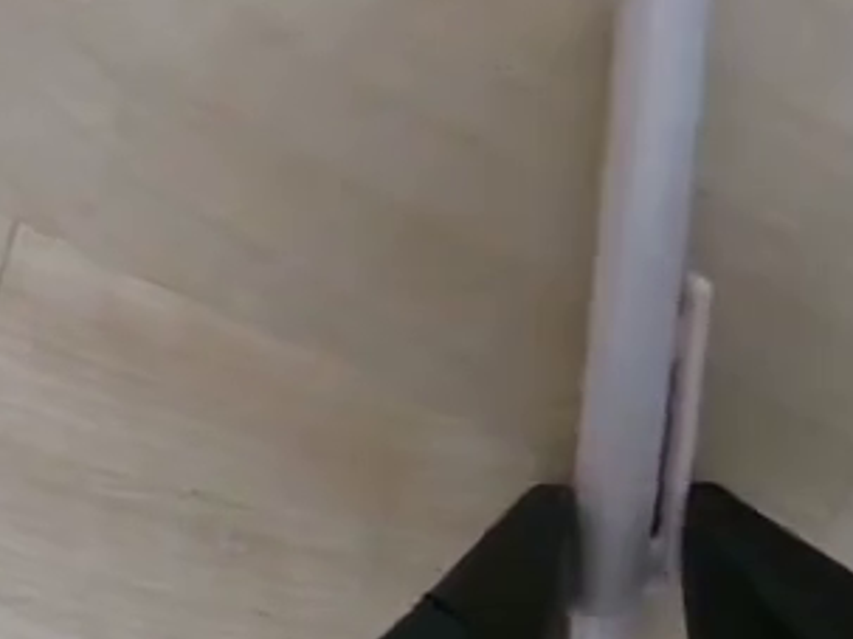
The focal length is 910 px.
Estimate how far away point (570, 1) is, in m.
0.081
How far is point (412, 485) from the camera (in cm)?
9.4
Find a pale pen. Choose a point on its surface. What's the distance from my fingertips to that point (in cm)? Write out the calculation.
Where the fingertips would meet: pixel (622, 517), depth ≈ 10.9 cm
Pale pen: pixel (643, 187), depth ≈ 8.6 cm
Forward = object depth - fingertip depth = 8.6 - 10.9 = -2.3 cm
Right of the fingertips ≈ 0.0 cm
Down from the fingertips ≈ -3.5 cm
Total distance = √(forward² + right² + down²) = √((-2.3)² + 0.0² + (-3.5)²) = 4.2 cm
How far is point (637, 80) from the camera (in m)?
0.083
